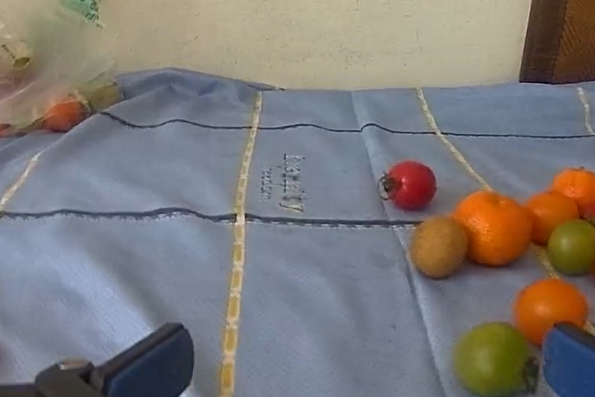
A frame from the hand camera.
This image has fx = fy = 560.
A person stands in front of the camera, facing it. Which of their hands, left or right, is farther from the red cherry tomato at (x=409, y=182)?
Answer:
Right.
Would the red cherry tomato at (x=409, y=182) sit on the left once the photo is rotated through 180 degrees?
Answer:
Yes.
